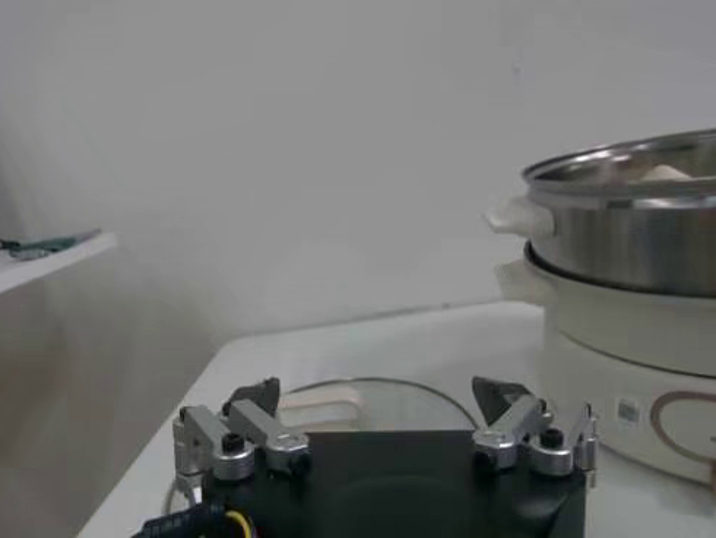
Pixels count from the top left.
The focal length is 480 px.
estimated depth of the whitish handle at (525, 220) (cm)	37.9
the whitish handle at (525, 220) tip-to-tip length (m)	0.055
